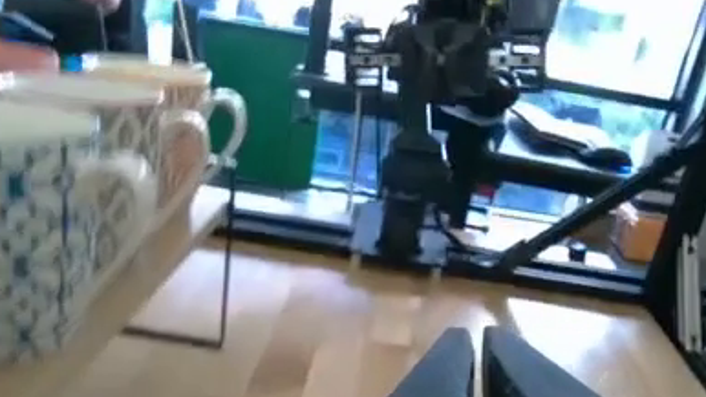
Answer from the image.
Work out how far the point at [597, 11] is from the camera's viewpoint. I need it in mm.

3272

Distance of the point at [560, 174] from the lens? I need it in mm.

1224

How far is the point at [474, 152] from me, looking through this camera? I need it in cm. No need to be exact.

123

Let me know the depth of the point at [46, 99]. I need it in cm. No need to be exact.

33

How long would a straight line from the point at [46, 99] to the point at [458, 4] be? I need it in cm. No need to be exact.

35

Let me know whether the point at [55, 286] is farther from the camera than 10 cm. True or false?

true

